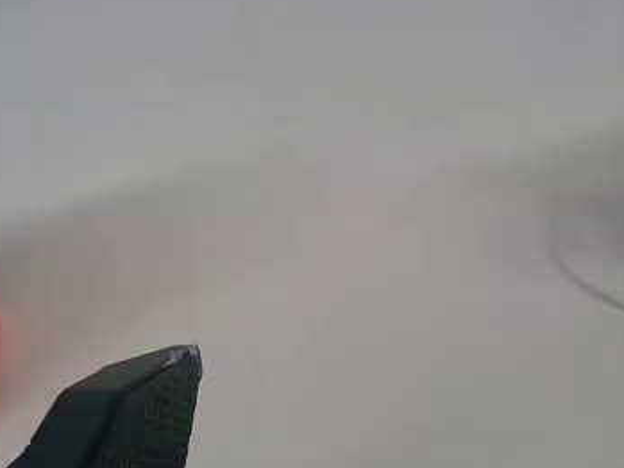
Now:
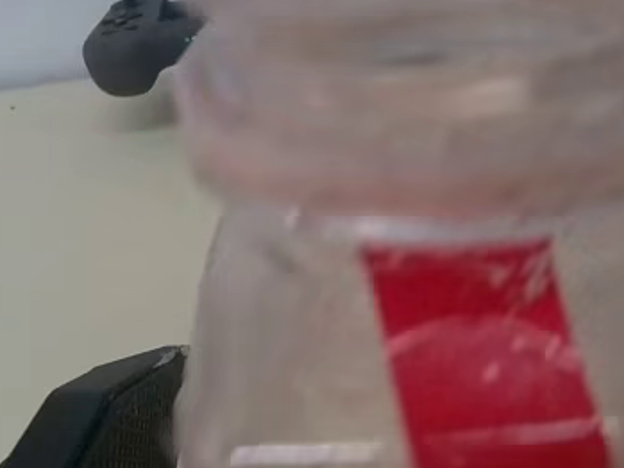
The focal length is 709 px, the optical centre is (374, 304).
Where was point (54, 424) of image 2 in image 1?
on the gripper
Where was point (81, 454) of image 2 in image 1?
on the gripper
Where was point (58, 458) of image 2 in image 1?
on the gripper
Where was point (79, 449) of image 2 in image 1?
on the gripper
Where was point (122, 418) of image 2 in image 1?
on the gripper
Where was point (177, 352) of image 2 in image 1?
on the gripper
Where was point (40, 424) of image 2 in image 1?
on the gripper
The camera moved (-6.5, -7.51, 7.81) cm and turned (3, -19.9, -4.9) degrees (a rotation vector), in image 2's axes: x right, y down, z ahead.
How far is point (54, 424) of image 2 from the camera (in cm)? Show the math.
Match in image 1: it moves with the camera, so can't triangulate
Depth by eye ≈ 7.1 cm
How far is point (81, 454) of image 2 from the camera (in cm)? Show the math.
Match in image 1: it moves with the camera, so can't triangulate
Depth by eye ≈ 6.7 cm
